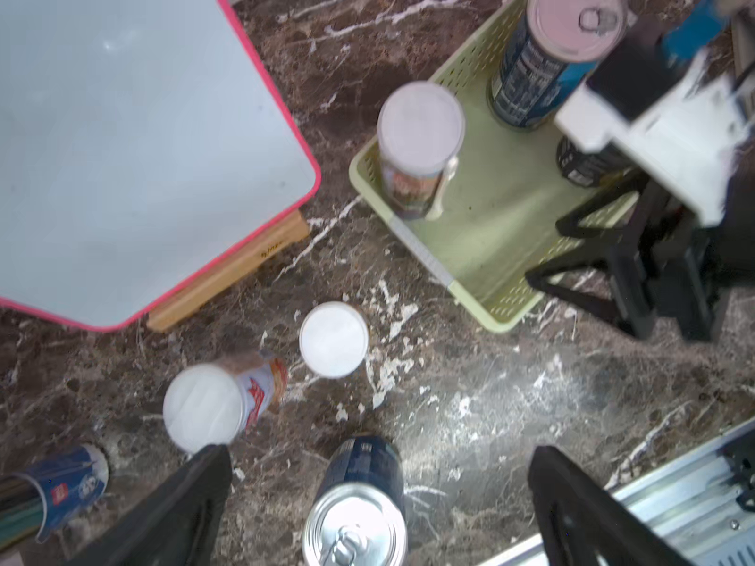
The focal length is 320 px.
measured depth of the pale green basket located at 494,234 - 374 millimetres
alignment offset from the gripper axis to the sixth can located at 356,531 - Left by 18 millimetres / down by 195 millimetres
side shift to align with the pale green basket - Right by 136 millimetres
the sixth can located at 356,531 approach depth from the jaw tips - 81 millimetres
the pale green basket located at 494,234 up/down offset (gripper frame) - Down by 34 millimetres
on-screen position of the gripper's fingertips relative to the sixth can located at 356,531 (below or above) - Above
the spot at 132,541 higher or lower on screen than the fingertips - Lower
